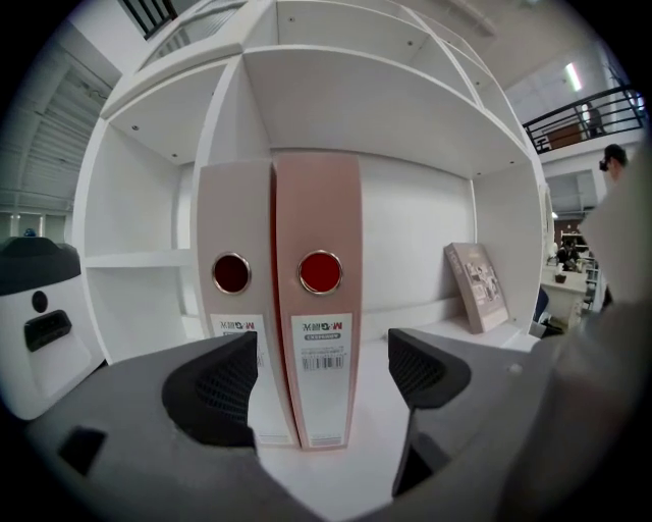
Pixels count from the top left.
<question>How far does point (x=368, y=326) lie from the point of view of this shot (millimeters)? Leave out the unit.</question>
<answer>376</answer>
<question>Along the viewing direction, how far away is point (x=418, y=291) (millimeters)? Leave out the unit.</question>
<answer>410</answer>
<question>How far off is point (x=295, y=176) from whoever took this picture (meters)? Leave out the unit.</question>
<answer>0.097</answer>
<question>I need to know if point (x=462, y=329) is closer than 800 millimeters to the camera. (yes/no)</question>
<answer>Yes</answer>
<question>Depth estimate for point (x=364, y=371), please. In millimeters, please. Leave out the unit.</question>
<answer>268</answer>
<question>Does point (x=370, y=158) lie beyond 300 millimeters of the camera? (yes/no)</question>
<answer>Yes</answer>
